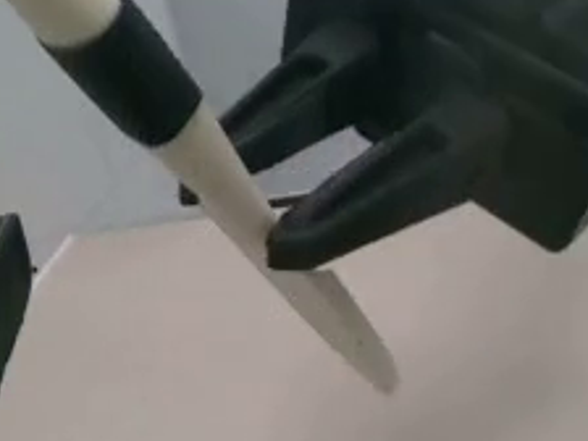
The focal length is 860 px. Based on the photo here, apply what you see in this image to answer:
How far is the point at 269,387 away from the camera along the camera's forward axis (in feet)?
2.264

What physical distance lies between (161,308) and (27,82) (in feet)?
1.141

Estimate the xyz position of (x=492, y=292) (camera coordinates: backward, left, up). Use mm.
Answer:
(-765, -176, -66)

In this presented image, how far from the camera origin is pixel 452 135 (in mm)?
238

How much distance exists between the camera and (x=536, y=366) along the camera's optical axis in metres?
0.649

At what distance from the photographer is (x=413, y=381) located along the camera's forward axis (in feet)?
2.152

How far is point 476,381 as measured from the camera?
0.645 meters

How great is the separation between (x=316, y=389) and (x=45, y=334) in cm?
32.0

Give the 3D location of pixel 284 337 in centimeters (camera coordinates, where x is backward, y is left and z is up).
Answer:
(-75.8, 0.9, -10.5)

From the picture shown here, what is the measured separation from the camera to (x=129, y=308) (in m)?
0.866

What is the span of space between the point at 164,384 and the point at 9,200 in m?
0.344

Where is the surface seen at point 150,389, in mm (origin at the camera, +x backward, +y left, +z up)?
(-725, 123, -146)

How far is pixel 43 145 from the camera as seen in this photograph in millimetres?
1035

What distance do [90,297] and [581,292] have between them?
49.4 cm

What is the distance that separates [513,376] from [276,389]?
0.612 feet

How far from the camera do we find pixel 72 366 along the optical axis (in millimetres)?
786

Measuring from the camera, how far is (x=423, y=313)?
0.752 m
